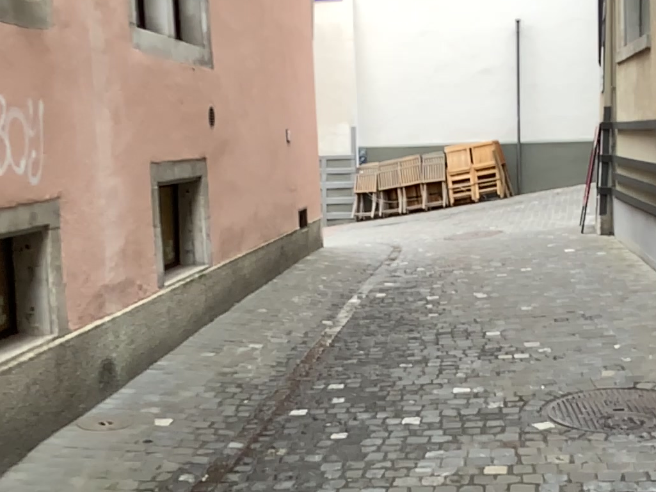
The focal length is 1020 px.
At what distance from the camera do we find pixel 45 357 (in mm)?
4683

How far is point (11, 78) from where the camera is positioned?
14.8 feet

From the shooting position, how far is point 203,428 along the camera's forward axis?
495 cm

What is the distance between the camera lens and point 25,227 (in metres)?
4.54

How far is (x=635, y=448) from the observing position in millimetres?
4178

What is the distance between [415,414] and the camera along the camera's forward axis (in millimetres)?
4942

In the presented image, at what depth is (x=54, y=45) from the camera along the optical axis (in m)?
5.00

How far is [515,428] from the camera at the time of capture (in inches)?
180
